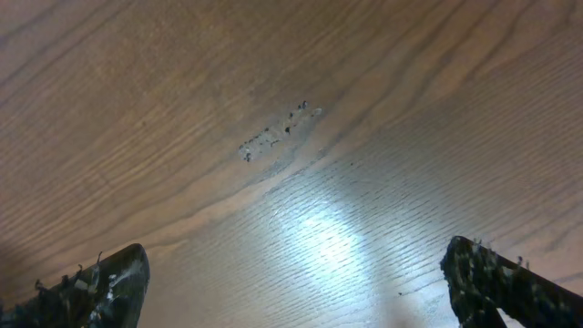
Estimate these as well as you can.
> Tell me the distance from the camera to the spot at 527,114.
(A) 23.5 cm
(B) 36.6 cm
(A)
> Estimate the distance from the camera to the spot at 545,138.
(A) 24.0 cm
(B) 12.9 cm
(A)
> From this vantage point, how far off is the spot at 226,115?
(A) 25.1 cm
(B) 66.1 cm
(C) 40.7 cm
(A)
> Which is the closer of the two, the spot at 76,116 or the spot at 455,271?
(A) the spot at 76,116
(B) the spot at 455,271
(B)
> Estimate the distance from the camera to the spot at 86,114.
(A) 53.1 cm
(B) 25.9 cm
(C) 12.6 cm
(B)
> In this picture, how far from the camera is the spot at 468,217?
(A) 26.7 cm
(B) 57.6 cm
(A)
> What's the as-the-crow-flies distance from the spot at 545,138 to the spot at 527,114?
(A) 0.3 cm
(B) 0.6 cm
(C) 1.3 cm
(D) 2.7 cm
(D)
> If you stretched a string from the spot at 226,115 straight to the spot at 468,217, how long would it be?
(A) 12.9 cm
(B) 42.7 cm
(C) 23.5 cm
(C)
